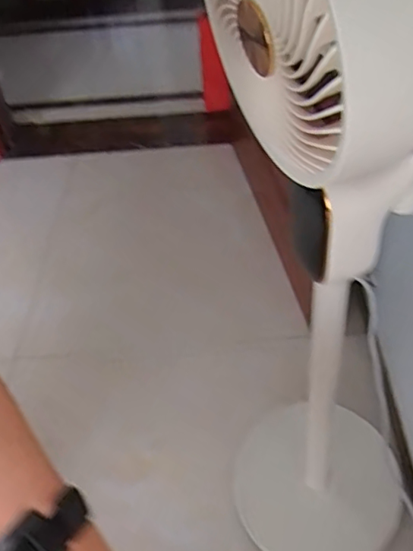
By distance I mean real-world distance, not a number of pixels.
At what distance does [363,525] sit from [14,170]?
1359 mm

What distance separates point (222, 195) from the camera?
1589 millimetres

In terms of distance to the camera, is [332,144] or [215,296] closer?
[332,144]

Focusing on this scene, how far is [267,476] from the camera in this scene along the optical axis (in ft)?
3.38

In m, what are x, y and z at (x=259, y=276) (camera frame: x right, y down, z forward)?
(0.130, 0.001, 1.370)

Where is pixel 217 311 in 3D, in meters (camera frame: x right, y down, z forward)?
(0.028, 0.086, 1.374)

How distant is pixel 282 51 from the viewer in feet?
1.24

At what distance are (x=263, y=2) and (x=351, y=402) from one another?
0.85m

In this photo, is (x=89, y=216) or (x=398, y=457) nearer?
(x=398, y=457)

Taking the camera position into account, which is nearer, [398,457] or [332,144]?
[332,144]

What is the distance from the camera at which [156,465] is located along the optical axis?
1064 millimetres

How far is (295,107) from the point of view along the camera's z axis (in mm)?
388

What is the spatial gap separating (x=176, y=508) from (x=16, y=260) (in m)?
0.82

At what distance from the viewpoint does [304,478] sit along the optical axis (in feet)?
3.33

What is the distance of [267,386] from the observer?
1.18m

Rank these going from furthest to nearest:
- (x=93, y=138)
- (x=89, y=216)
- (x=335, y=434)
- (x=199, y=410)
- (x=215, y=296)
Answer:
1. (x=93, y=138)
2. (x=89, y=216)
3. (x=215, y=296)
4. (x=199, y=410)
5. (x=335, y=434)

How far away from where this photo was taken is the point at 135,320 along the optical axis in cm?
142.8

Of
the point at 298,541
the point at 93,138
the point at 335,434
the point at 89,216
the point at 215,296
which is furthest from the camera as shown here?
the point at 93,138

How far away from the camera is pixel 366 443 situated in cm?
101.5

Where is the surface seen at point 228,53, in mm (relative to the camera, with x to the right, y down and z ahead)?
(19, -201, 488)

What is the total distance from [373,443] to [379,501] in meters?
0.10

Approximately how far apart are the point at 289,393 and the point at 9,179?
1081 mm

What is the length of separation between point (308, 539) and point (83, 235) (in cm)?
99.4
